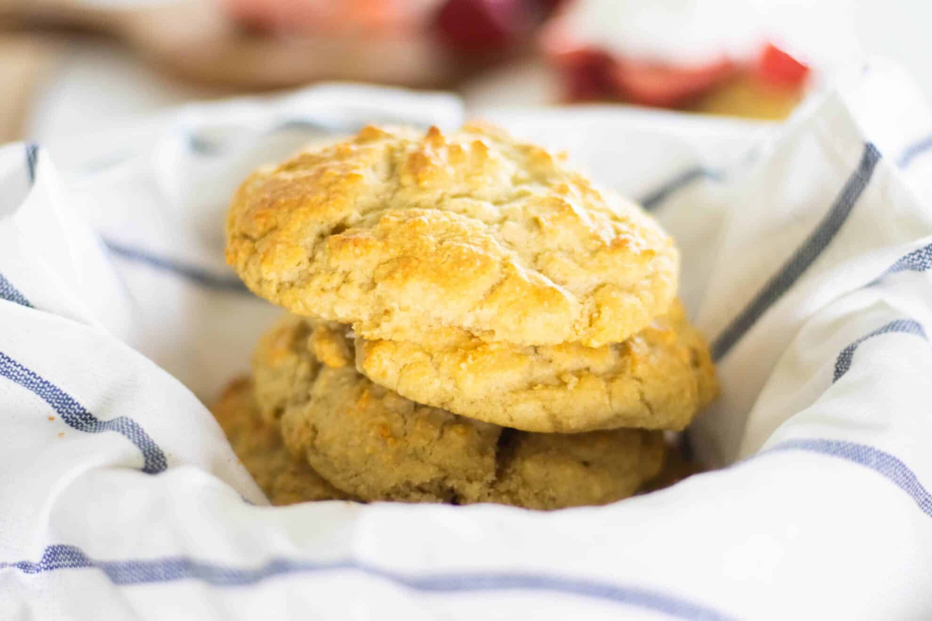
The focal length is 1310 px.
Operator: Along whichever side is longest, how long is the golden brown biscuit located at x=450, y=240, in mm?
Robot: 73 millimetres
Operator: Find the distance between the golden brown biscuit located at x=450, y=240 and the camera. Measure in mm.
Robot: 207 millimetres
